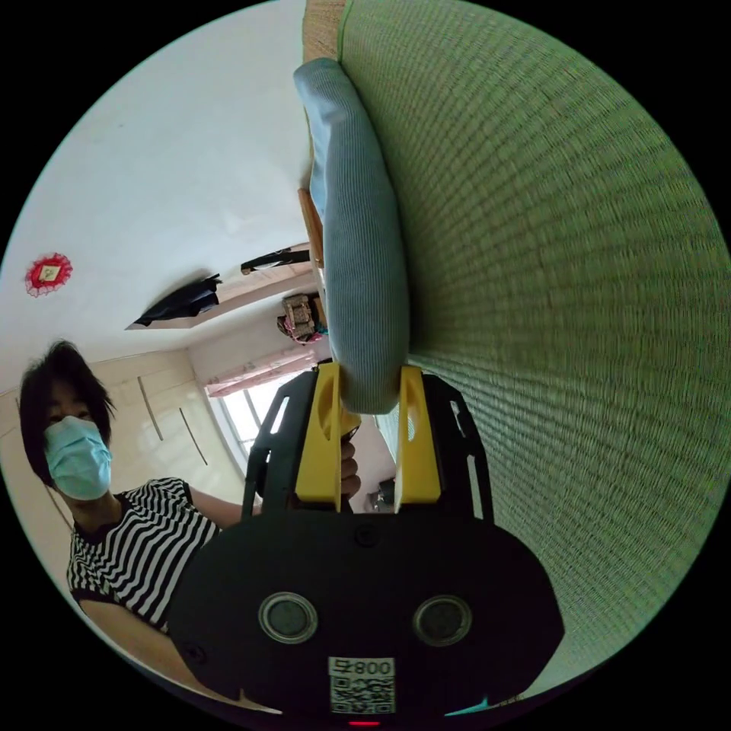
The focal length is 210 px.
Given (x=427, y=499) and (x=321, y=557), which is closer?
(x=321, y=557)

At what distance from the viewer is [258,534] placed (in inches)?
1.67

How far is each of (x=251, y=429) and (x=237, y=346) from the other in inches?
63.52

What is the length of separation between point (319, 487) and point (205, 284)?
144.8 cm

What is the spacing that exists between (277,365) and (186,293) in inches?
90.53

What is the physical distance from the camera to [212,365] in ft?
9.68

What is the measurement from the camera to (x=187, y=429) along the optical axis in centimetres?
256.5

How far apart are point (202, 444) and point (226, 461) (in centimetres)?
71.7

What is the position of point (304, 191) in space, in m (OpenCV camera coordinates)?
(-0.222, -0.623, 0.565)

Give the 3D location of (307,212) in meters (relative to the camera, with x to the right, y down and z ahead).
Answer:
(-0.199, -0.521, 0.569)

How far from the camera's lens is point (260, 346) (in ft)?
10.08

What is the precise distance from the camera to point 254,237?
80.9 centimetres

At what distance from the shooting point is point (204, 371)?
2942 millimetres

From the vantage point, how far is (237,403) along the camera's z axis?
344.7 cm

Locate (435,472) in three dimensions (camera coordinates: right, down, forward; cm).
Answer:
(2.3, 3.4, 6.6)

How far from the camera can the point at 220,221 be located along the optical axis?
0.57 m

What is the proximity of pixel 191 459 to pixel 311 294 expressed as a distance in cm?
305.0

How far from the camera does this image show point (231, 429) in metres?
3.47
